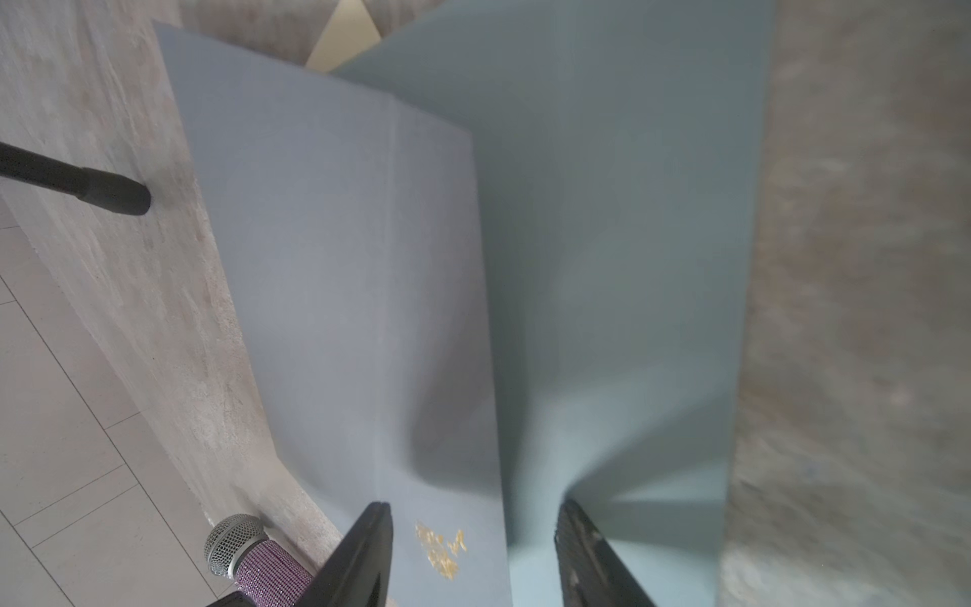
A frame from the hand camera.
(1) Must the end effector translate rightward to align with the envelope at 325,263? (yes/no)
Solution: no
(2) Robot, how far up or down in your own frame do you need to shift to line up with the envelope at 325,263? No need to be exact. Tell me briefly.
Solution: 6 cm up relative to the gripper axis.
(3) how to center the jaws on the letter paper at 620,263? left or right, up or down, how much
No need to be exact. Tell me briefly.
Solution: 3 cm to the right and 7 cm up, then it's aligned.
(4) What is the projected distance from the fingertips to the envelope at 325,263 along the approach direction? No need to be exact. Tell me briefly.
Solution: Something like 4 cm.
